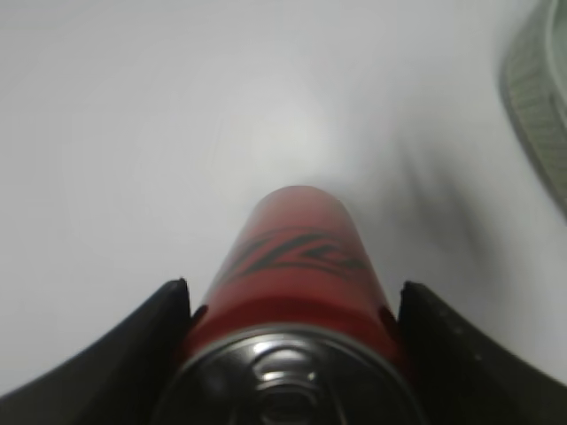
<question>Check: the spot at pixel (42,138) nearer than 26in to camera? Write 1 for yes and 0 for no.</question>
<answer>1</answer>
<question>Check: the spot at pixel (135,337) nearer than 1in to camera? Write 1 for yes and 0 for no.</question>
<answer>0</answer>
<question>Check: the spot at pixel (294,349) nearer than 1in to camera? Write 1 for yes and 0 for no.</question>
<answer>0</answer>
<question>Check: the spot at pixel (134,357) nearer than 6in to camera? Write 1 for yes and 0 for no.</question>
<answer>1</answer>
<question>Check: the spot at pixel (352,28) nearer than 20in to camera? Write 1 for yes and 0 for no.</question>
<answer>1</answer>
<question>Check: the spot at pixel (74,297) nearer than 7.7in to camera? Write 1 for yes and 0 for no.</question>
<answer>0</answer>
